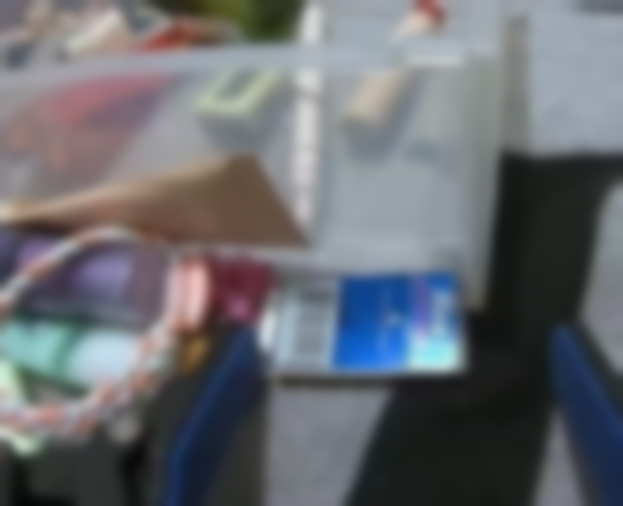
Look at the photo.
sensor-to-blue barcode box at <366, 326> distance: 0.12 meters
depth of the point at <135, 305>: 0.12 meters
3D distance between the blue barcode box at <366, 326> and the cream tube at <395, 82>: 0.06 meters
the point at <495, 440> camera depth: 0.10 meters
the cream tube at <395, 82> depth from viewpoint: 0.08 meters
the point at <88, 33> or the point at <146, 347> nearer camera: the point at <146, 347>
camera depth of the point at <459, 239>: 0.11 meters
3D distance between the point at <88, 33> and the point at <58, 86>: 0.16 meters
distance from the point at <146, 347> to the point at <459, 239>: 0.08 meters
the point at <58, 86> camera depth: 0.11 meters
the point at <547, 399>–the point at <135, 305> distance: 0.10 meters
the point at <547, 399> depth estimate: 0.11 meters
